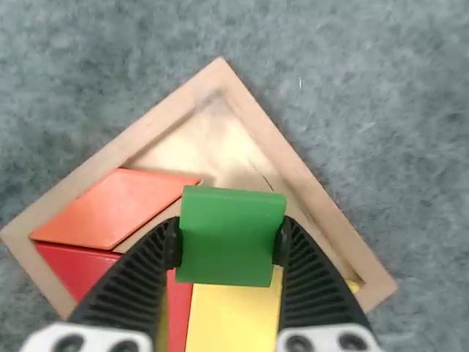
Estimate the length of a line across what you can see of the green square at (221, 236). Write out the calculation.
Physical span ≈ 3.3 cm
Edge pixels: (181, 233), (274, 241)
Span in the image = √((274 − 181)² + (241 − 233)²) = 93 px
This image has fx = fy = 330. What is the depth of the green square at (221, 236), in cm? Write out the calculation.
Distance = focal length × physical span / span in the image = 330 × 3.3 / 93 = 11.7 cm
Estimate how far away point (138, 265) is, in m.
0.099
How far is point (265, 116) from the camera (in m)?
0.155
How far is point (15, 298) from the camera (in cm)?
17.1
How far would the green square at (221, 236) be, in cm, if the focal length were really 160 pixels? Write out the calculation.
Distance = focal length × physical span / span in the image = 160 × 3.3 / 93 = 5.7 cm
